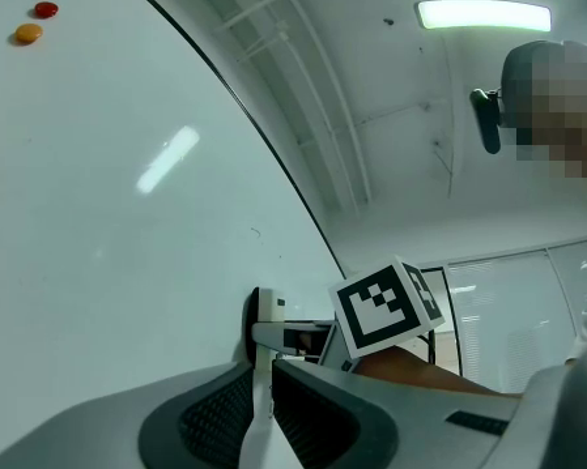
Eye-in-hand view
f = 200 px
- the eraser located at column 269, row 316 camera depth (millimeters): 235
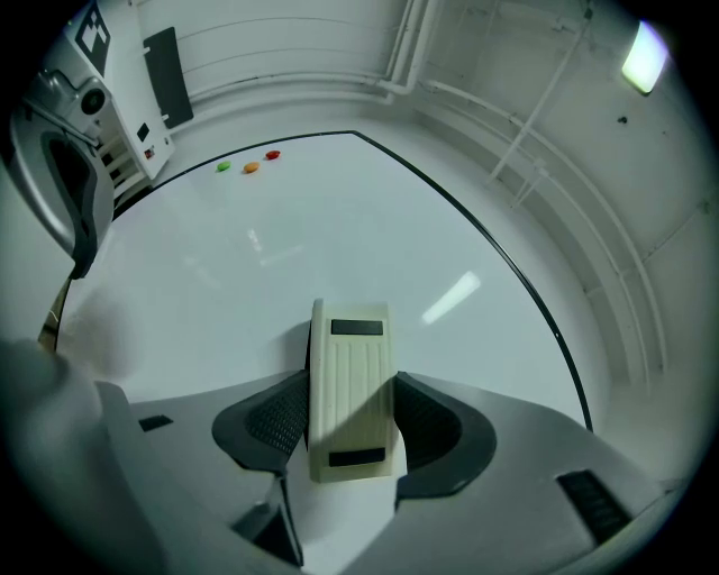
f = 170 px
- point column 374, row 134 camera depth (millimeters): 1120
